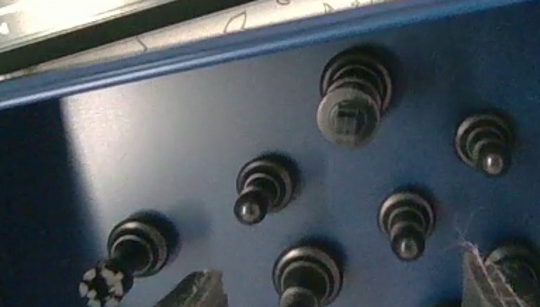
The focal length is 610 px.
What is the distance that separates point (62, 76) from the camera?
11.5 cm

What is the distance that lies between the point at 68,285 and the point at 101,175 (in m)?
0.036

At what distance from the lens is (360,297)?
0.572 ft

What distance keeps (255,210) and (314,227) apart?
0.027m

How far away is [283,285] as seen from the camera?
6.47 inches

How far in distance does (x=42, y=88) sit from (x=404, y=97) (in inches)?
3.43

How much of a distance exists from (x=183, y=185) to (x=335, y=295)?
0.171 ft

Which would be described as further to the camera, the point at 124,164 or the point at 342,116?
the point at 124,164

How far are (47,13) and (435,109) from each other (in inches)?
3.98

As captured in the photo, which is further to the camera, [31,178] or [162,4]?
[31,178]

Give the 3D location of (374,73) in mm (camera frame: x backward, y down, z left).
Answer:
(-147, -20, -26)

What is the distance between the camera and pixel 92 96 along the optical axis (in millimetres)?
173

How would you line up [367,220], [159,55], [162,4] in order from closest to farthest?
[159,55] → [162,4] → [367,220]

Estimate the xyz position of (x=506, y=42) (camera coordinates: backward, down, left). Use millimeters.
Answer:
(-146, -28, -61)

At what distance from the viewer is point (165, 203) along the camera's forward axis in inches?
7.01

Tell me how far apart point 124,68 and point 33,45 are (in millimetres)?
61

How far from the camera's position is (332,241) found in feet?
0.561

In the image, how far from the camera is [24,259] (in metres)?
0.191

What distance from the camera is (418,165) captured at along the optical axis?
16.0 cm

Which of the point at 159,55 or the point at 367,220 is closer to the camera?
the point at 159,55

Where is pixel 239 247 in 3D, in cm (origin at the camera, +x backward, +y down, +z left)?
(-17.7, 2.6, 0.8)

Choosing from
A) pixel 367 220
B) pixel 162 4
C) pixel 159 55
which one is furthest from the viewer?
pixel 367 220

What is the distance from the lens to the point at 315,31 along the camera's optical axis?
99 millimetres
